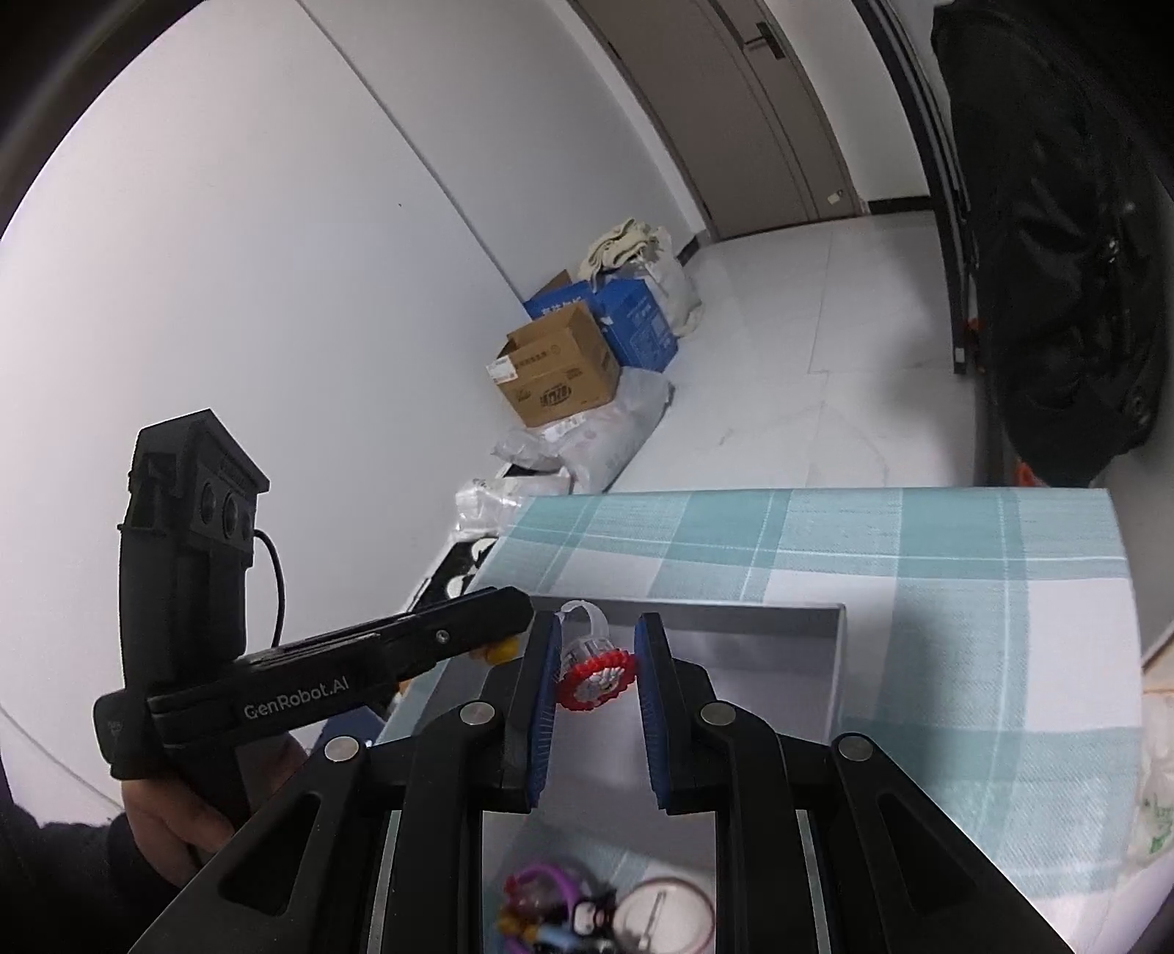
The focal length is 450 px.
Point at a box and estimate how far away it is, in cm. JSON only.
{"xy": [556, 369], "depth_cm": 105.8}
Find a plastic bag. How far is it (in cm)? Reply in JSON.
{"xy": [596, 442], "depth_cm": 104.4}
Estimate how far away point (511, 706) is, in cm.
8.0
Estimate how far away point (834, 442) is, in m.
0.829
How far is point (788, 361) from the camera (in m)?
1.088
